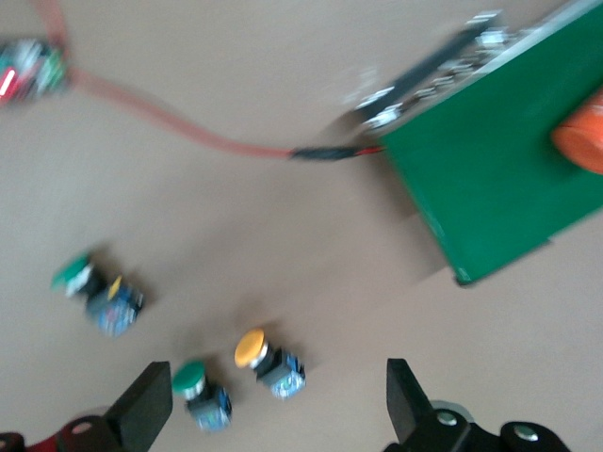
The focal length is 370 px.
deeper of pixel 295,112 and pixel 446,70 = pixel 295,112
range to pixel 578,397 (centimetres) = 46.4
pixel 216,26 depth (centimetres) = 28.9
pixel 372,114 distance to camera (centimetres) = 26.1
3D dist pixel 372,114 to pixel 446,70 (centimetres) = 6.5
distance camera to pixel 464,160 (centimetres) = 27.1
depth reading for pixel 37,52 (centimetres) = 27.9
